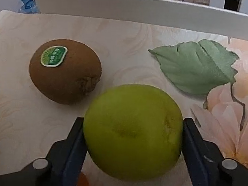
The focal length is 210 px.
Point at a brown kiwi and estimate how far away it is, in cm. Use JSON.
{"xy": [64, 73], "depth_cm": 13.3}
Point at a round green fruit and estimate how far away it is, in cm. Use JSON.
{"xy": [132, 144], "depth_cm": 8.9}
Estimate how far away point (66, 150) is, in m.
0.086
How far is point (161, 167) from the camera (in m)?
0.093
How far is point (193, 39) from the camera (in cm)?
16.1
